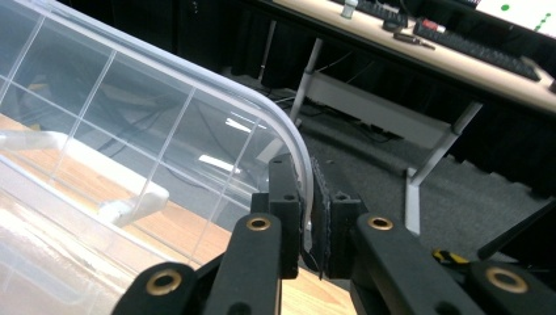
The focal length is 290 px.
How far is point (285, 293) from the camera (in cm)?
30.3
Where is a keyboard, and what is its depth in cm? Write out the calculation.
Pixel: (491, 55)
Edge pixels: (414, 27), (534, 72)
Size in the image = sqrt((534 - 414)**2 + (72 - 27)**2) = 128 px
Real size ~ 42.5 cm
Distance = focal length * real size / size in the image = 290 * 42.5 / 128 = 96.3 cm
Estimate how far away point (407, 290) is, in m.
0.050
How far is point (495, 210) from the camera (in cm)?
161.0
